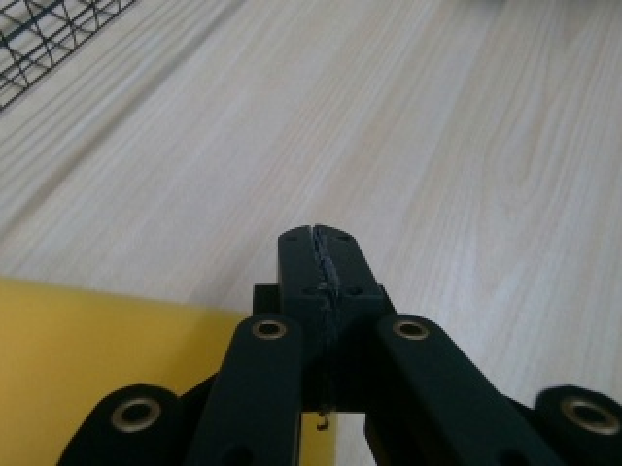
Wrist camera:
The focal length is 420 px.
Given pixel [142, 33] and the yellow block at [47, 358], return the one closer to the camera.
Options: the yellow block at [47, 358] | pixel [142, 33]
the yellow block at [47, 358]
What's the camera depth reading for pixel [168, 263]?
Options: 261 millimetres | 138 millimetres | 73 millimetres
138 millimetres
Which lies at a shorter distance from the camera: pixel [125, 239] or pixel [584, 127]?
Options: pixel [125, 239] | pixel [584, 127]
pixel [125, 239]
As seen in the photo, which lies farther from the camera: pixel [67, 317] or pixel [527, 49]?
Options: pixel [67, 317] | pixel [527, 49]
pixel [527, 49]
